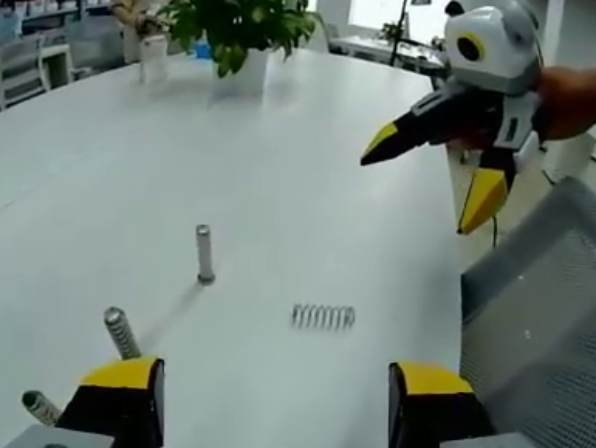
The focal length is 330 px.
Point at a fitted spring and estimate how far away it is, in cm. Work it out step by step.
Pixel: (307, 315)
Endpoints: (291, 315), (353, 318)
Apparent size = √((353 - 291)² + (318 - 315)²) = 62 px
Physical size ≈ 5.4 cm
Distance from the camera = focal length · physical size / apparent size = 330 · 5.4 / 62 = 28.7 cm
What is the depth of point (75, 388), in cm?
18.2
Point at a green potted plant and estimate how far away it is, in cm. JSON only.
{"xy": [245, 17], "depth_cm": 64.1}
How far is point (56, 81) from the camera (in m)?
2.388
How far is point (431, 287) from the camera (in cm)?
30.6
